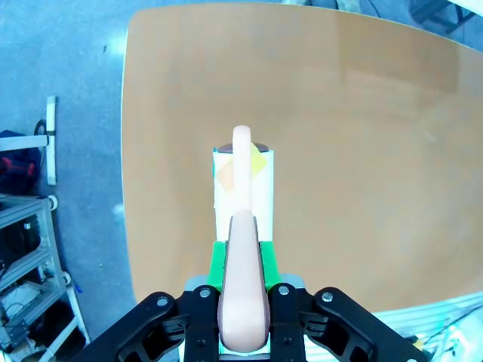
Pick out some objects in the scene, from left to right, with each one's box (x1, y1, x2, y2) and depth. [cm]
- grey metal cart: [0, 194, 66, 349]; 118.7 cm
- dark blue bag: [0, 130, 42, 195]; 116.1 cm

